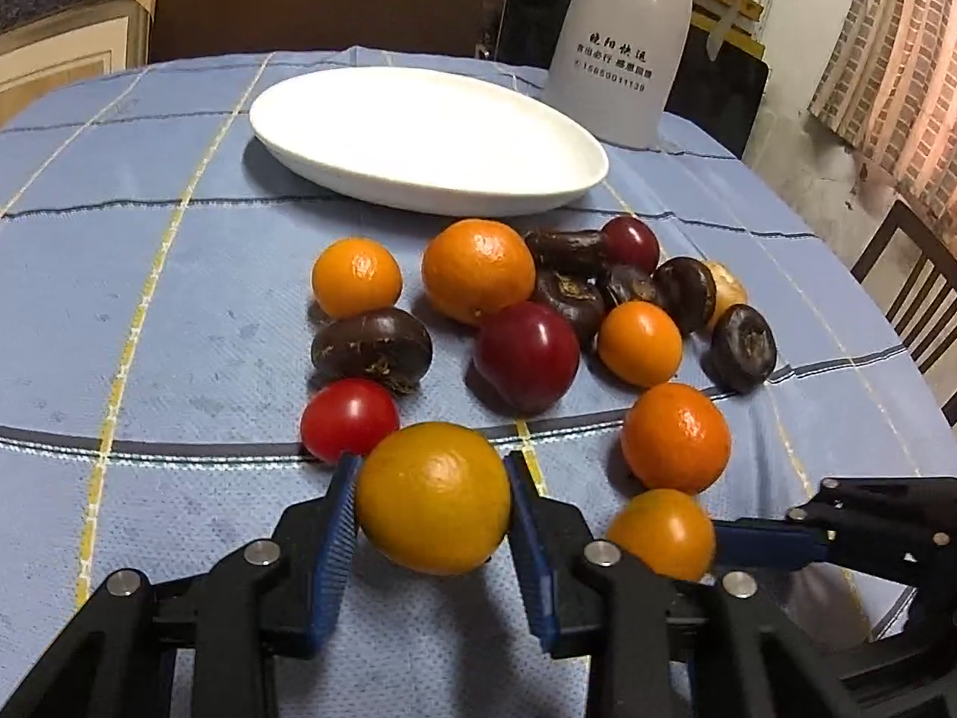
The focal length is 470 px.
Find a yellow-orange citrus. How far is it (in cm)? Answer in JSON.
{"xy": [434, 497], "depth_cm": 9.4}
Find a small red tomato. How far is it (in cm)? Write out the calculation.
Position in the image: (350, 418)
Edge pixels: (308, 452), (384, 388)
Apparent size = sqrt((384 - 308)^2 + (452 - 388)^2) = 99 px
Physical size ≈ 3.2 cm
Distance from the camera = focal length * physical size / apparent size = 470 * 3.2 / 99 = 15.2 cm
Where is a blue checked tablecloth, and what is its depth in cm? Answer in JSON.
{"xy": [58, 276], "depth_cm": 18.8}
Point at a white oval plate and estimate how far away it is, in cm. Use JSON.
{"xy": [430, 135], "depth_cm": 34.3}
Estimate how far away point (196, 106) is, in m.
0.357
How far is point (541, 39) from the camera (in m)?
1.025
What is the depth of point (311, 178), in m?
0.240
